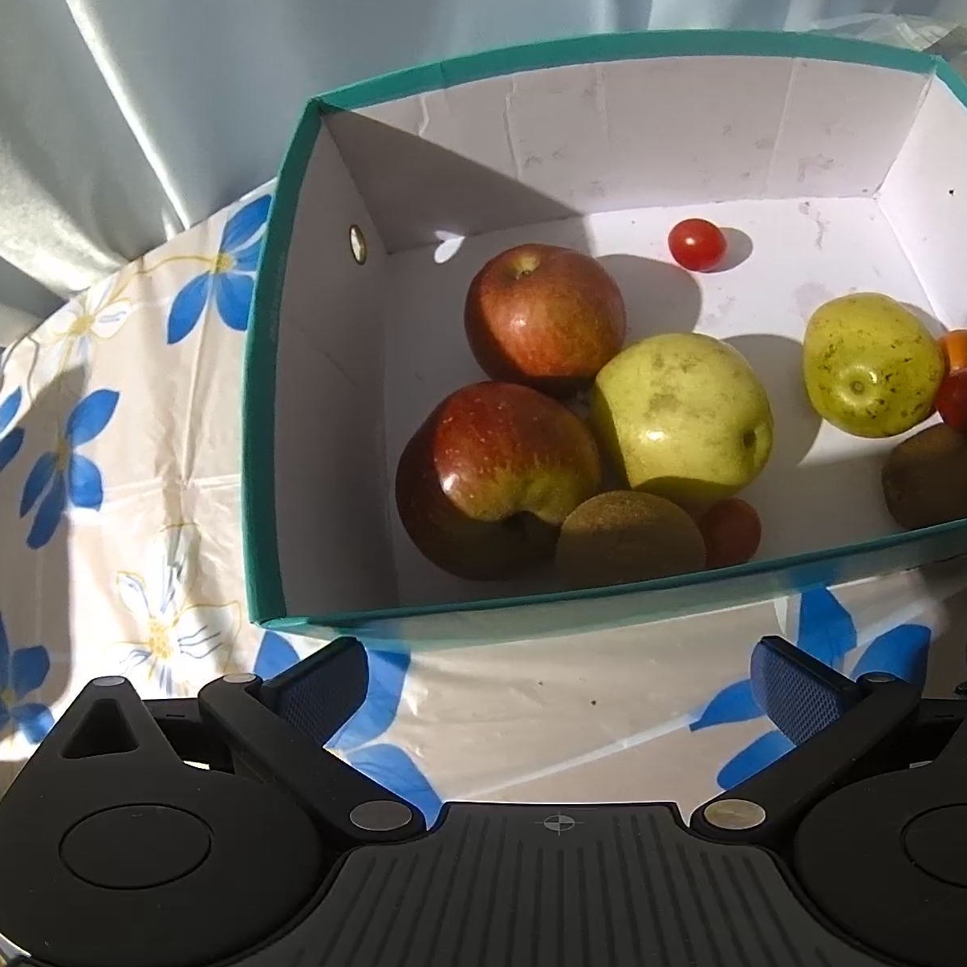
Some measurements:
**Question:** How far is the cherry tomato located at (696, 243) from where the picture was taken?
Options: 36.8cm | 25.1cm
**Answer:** 25.1cm

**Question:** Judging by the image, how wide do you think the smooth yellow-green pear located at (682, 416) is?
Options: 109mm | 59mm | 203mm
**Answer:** 59mm

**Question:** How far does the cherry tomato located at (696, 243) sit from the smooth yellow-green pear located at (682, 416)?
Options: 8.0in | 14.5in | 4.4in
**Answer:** 4.4in

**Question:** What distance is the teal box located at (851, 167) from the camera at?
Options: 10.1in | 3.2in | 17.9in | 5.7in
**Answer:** 10.1in

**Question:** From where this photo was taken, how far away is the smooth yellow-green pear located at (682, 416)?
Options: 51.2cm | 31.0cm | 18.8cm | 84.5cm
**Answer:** 18.8cm

